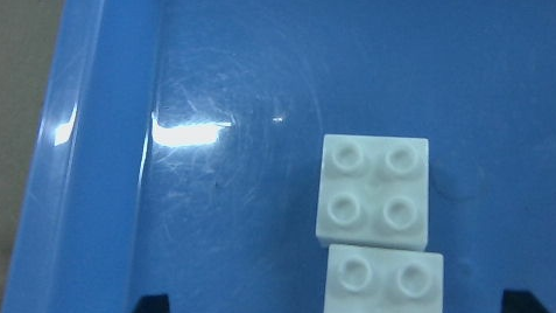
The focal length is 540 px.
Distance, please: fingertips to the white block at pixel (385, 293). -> Close to 1.9 cm.
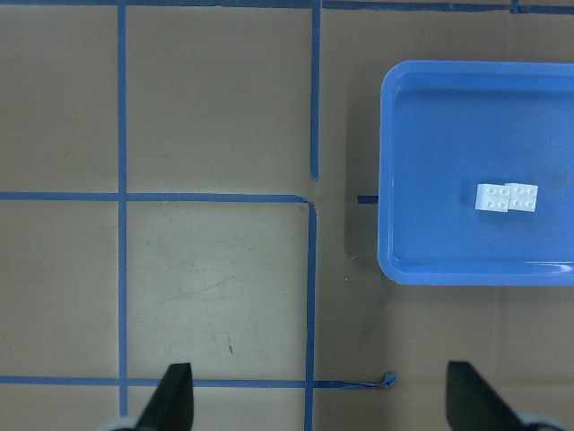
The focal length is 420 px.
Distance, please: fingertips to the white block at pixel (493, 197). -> Close to 42.5 cm.
